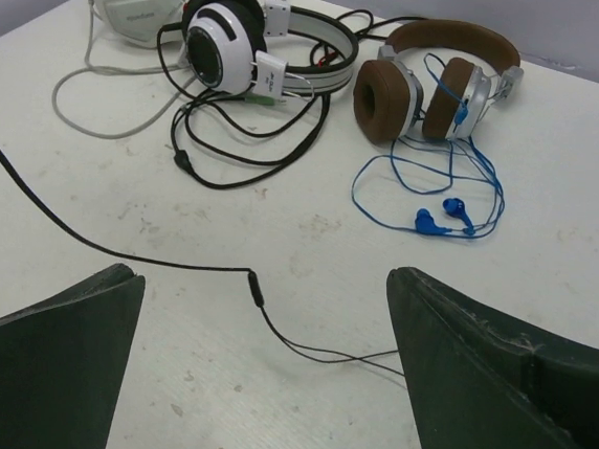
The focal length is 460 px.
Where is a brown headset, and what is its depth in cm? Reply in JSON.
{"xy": [387, 93], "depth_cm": 42.2}
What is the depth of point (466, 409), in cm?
9.1
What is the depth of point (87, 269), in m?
0.40
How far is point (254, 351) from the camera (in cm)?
34.2
